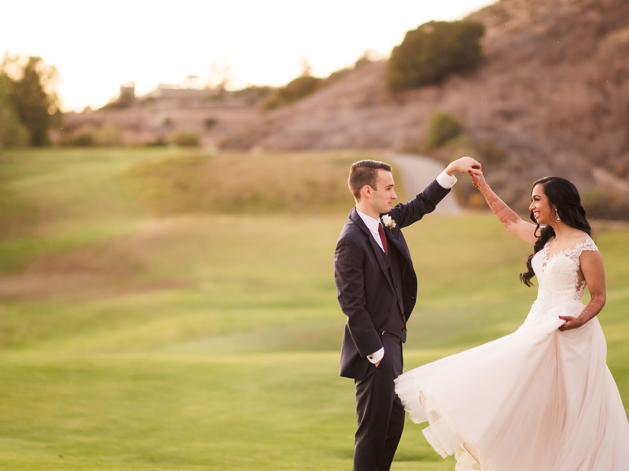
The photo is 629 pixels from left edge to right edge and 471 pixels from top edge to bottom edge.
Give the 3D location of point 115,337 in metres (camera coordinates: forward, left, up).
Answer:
(19.35, 5.80, -2.98)

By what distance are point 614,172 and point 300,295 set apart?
29929mm

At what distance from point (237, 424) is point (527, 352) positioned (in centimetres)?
586

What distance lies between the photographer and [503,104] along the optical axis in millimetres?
51274

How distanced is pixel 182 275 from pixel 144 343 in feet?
28.3

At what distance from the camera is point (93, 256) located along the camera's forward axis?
28912mm

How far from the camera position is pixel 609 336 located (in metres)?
13.0

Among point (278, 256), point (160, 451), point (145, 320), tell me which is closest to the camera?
point (160, 451)

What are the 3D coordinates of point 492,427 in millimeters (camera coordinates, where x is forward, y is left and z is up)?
(4287, -1153, -1244)

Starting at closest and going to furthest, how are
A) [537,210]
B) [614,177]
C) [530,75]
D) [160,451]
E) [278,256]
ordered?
[537,210]
[160,451]
[278,256]
[614,177]
[530,75]

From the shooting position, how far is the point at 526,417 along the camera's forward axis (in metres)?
4.34

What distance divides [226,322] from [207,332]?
0.90 metres

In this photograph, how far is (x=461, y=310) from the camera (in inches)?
775

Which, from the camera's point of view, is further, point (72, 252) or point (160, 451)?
point (72, 252)

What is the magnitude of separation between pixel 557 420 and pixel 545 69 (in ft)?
186

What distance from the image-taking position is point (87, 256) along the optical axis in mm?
28990

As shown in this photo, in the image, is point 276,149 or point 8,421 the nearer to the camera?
point 8,421

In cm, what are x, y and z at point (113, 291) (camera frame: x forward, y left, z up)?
(2516, 761, -213)

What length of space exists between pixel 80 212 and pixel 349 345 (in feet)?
107

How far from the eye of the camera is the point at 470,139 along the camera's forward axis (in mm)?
43079

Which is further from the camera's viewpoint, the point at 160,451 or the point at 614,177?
the point at 614,177

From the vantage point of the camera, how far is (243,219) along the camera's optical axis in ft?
109

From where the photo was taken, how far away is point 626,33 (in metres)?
55.1
